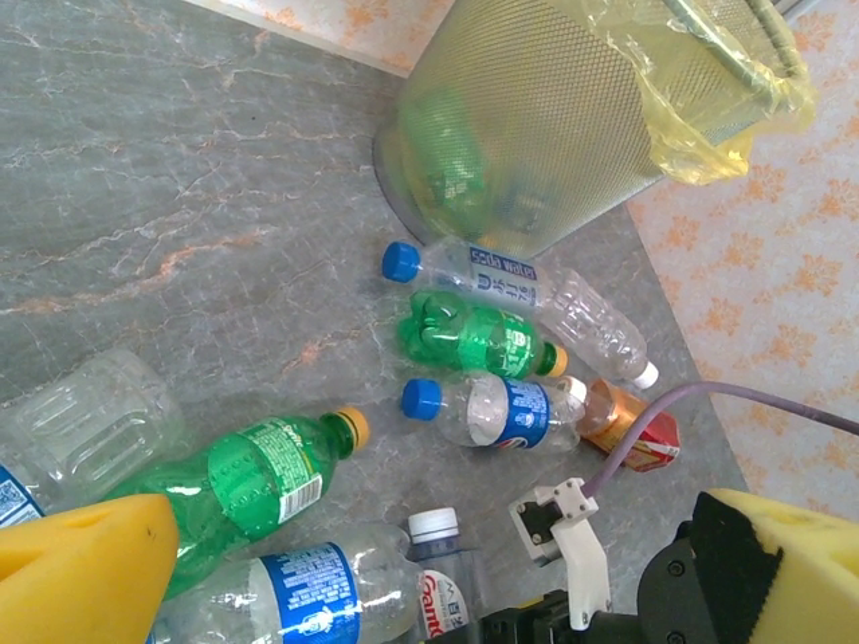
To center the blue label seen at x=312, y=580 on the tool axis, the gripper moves 6.0 cm left and 16.5 cm down.
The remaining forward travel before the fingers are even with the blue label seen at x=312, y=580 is 11.5 cm.
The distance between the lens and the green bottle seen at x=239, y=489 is 26.4 cm.
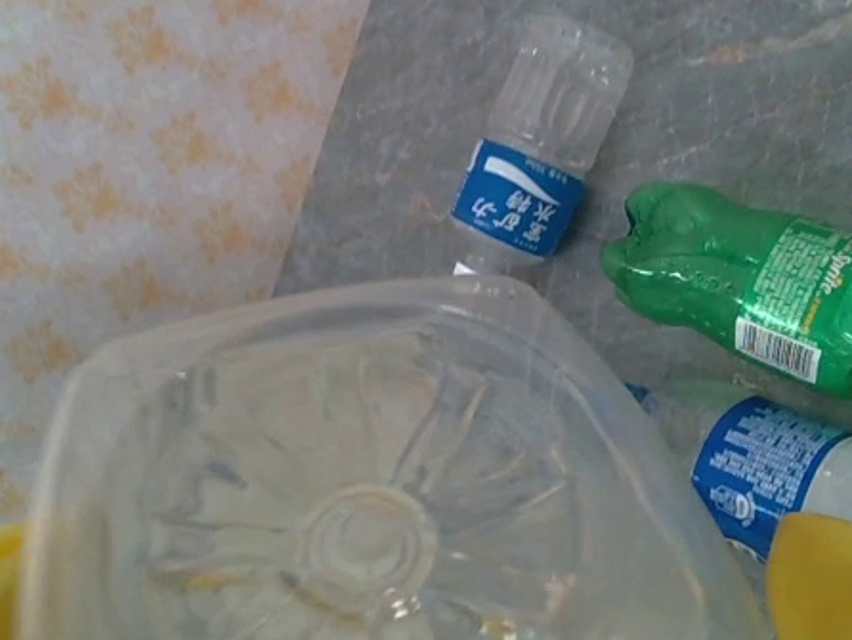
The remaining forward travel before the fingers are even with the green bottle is 15.2 cm.
